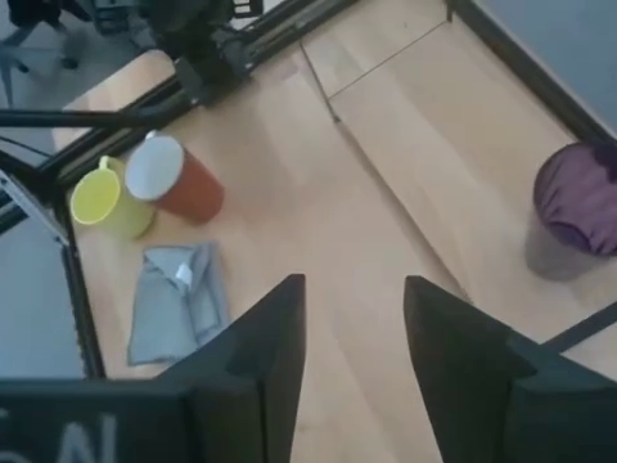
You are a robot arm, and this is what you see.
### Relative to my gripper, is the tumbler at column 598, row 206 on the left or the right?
right

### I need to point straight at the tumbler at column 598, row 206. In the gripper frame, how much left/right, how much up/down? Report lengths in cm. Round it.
right: 19 centimeters, down: 3 centimeters

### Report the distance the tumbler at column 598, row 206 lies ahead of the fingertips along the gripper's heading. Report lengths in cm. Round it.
18 centimeters

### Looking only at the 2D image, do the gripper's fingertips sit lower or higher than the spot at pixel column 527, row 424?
higher

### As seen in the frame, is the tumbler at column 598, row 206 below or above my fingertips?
above

